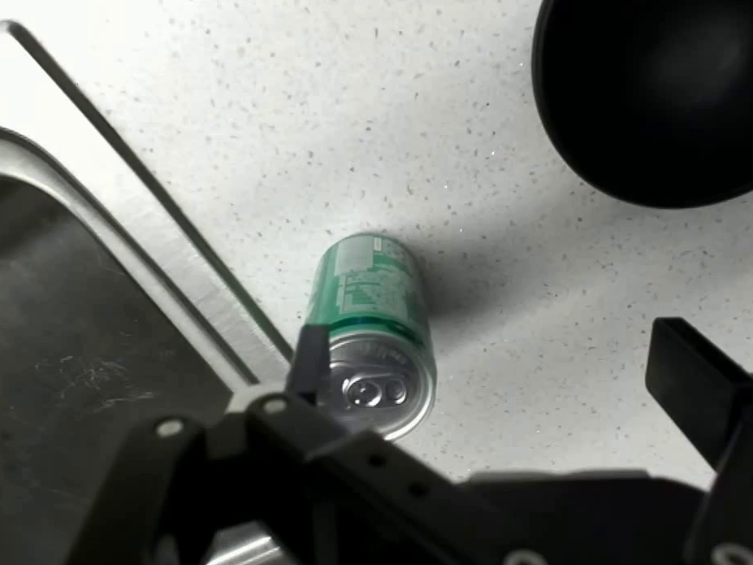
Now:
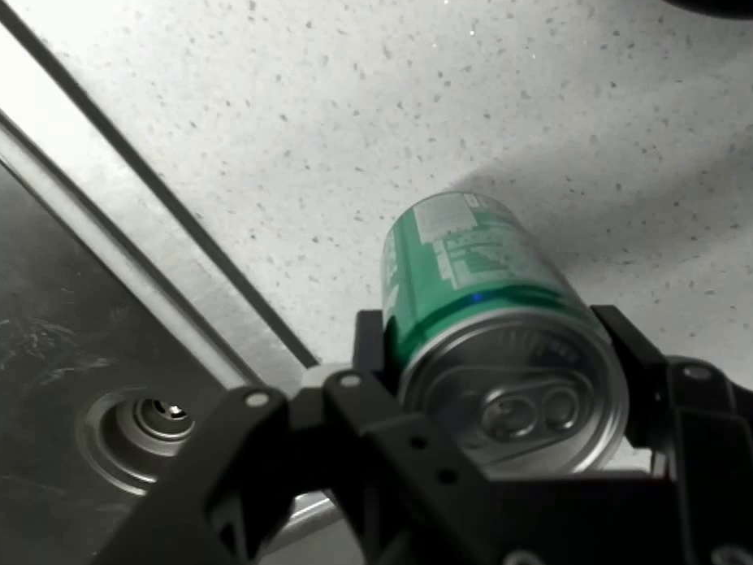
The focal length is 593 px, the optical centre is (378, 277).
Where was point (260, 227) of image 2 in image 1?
[304, 308]
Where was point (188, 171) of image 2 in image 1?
[251, 265]
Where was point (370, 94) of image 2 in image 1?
[395, 216]
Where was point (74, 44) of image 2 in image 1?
[174, 173]
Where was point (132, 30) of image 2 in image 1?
[219, 165]
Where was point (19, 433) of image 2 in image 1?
[70, 452]
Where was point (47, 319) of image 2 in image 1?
[105, 357]
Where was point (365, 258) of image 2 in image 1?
hidden
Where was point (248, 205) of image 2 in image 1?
[296, 292]
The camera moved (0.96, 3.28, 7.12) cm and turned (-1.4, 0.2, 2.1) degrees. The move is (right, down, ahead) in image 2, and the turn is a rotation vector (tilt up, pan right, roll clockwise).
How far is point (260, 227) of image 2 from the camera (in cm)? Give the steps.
In image 1: (304, 308)
Lens distortion: small
Corrected for the turn = (304, 308) rotated by (1.4, -0.2, -2.1) degrees = (303, 296)
Parallax in y = 296 - 227 = 69 px
Pixels from centre = 296 - 277 = 19 px
Depth = (focal length · move down - pixels from centre · move ahead) / parallax = (593 · 3.28 - 19 · 7.12) / 69 = (1945.04 - 135.28) / 69 = 1809.76 / 69 = 26.2 cm
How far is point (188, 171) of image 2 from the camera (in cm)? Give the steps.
In image 1: (251, 265)
Lens distortion: small
Corrected for the turn = (251, 265) rotated by (1.4, -0.2, -2.1) degrees = (248, 255)
Parallax in y = 255 - 171 = 84 px
Pixels from centre = 255 - 277 = -22 px
Depth = (focal length · move down - pixels from centre · move ahead) / parallax = (593 · 3.28 - (-22) · 7.12) / 84 = (1945.04 - (-156.64)) / 84 = 2101.68 / 84 = 25.0 cm
